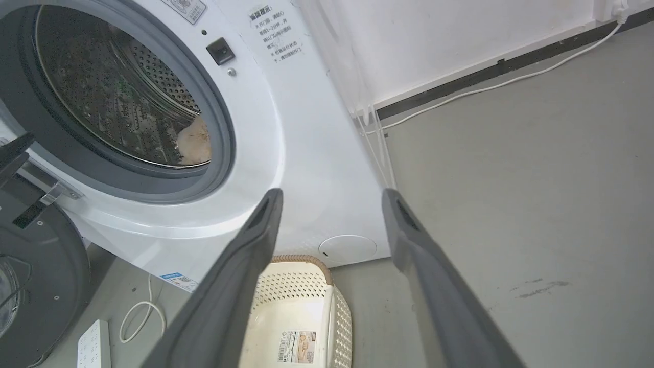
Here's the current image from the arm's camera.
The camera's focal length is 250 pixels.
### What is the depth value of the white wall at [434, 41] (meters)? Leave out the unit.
0.710

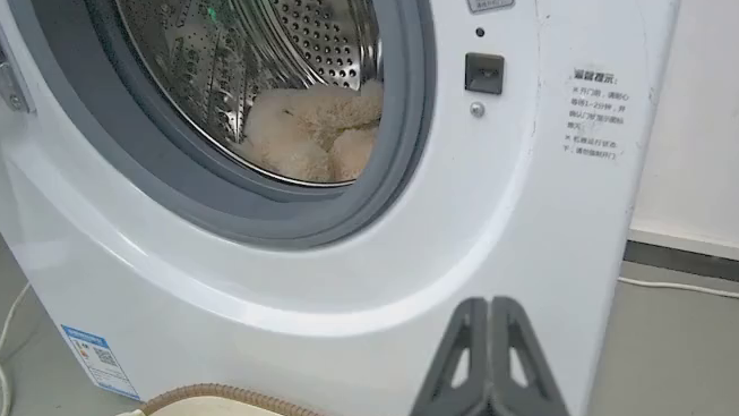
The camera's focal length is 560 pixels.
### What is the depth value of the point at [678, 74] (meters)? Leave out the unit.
0.739

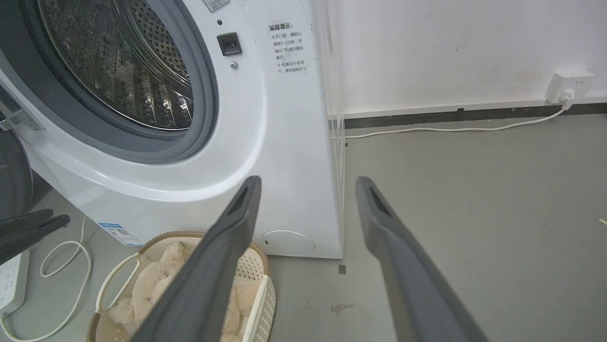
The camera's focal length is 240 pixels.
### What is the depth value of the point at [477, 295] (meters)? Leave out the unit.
0.465

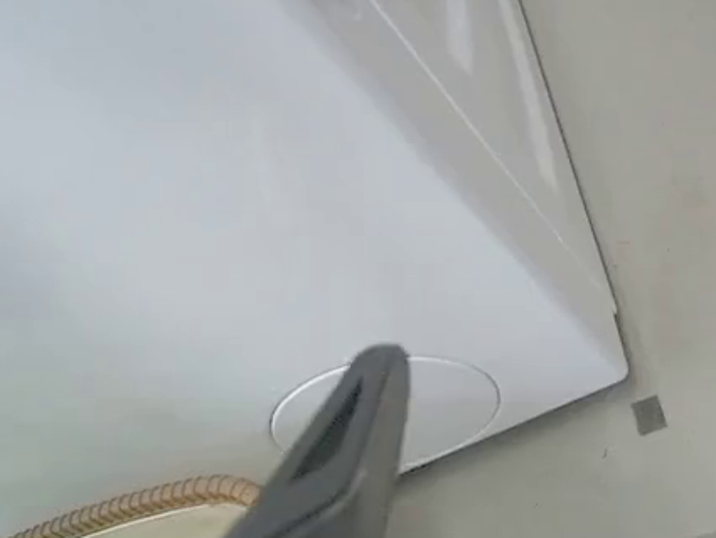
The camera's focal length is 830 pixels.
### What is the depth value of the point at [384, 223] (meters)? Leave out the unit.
0.312

